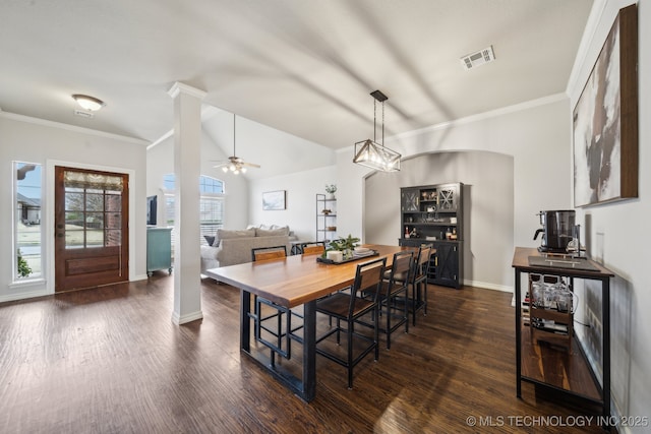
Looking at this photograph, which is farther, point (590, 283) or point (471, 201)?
point (471, 201)

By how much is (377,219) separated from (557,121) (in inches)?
125

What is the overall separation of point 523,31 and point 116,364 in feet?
13.9

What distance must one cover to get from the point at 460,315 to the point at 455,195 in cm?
198

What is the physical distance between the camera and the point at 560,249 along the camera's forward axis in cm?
199

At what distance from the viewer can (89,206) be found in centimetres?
435

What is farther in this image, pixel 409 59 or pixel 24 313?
pixel 24 313

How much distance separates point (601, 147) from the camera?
64.3 inches

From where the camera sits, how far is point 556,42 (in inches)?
84.9

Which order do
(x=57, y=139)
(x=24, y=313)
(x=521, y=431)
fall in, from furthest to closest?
(x=57, y=139)
(x=24, y=313)
(x=521, y=431)

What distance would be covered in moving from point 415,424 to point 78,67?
411cm

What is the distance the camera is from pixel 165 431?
144cm

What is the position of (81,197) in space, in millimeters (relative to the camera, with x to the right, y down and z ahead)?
(-4089, -324, 4289)

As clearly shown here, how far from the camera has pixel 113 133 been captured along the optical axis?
4484 mm

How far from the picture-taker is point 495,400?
5.45ft

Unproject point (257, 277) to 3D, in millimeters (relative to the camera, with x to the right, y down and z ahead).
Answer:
(-495, 446, 1869)

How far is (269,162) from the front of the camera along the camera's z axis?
800 centimetres

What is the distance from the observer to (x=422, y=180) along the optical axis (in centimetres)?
486

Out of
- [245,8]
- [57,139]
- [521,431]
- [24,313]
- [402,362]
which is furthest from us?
[57,139]

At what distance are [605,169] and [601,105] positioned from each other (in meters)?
0.43

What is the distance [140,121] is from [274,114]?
7.06ft

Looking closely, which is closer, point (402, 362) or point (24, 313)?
point (402, 362)

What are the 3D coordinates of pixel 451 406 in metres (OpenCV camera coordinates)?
(0.80, 1.20, 1.62)
